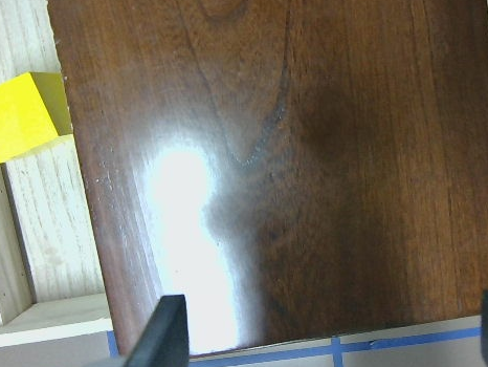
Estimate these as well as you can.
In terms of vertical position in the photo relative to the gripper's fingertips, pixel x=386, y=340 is further down.
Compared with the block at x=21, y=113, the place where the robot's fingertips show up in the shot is lower.
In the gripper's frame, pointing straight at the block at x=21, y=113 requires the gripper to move up.
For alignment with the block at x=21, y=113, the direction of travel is left.
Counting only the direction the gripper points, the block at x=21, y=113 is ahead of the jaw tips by 0.20 meters.
